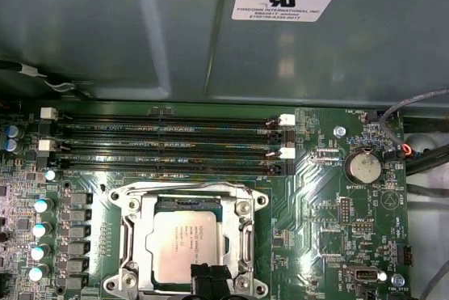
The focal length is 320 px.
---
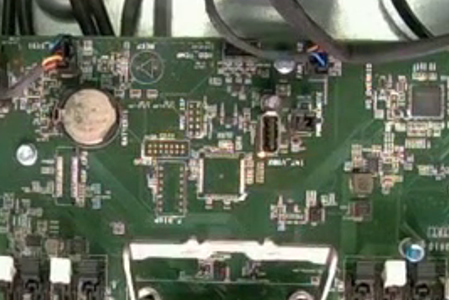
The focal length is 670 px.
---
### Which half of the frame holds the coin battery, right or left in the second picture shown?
left

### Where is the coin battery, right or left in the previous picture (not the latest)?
right

